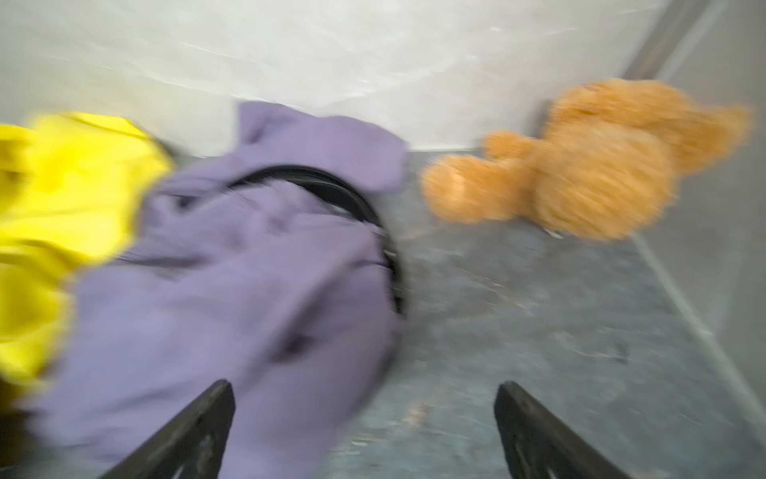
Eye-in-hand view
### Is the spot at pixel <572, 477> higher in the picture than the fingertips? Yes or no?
No.

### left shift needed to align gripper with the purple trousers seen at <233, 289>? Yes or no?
Yes.

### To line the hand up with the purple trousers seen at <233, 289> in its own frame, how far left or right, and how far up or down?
Left 9.7 cm and down 2.6 cm.

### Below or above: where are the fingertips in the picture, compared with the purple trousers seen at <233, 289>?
Below.

